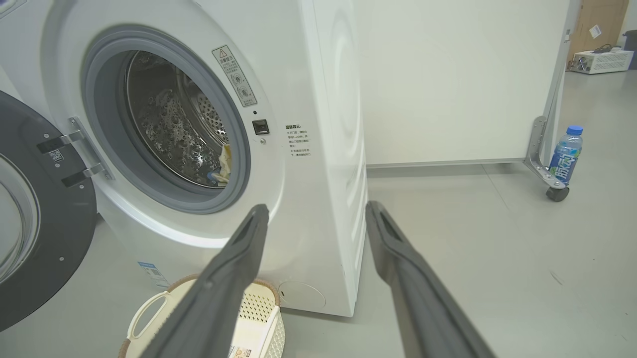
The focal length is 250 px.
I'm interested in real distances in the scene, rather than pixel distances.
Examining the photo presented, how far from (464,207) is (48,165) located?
1.065 meters

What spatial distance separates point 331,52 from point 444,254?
59.8 cm

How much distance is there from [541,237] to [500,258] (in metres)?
0.153

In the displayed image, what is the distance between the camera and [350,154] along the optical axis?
50.8 cm

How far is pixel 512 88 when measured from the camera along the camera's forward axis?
29.45 inches

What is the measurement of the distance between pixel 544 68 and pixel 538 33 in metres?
0.109

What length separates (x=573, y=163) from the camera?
0.750m

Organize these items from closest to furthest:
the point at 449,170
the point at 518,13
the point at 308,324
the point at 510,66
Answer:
the point at 308,324 < the point at 518,13 < the point at 510,66 < the point at 449,170

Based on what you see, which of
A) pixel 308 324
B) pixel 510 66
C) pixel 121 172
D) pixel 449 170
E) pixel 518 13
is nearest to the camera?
pixel 121 172

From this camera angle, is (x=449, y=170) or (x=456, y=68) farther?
(x=449, y=170)

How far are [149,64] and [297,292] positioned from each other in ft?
1.832

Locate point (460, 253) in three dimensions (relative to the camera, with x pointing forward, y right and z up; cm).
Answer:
(65.5, 39.0, -20.5)

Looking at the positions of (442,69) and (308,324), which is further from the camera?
(442,69)

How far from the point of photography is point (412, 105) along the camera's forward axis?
0.820 meters

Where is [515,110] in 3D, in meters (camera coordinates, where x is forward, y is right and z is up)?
(0.781, 0.652, 0.223)

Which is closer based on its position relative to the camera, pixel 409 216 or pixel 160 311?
pixel 160 311

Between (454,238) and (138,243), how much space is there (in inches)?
33.18

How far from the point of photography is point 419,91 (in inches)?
31.25

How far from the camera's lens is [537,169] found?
80.8 cm

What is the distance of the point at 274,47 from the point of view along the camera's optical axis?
11.13 inches

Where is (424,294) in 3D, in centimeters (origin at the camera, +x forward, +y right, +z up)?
(6.8, 3.0, -3.3)

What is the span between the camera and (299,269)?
18.66 inches

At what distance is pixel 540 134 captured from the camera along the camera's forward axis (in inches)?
31.69
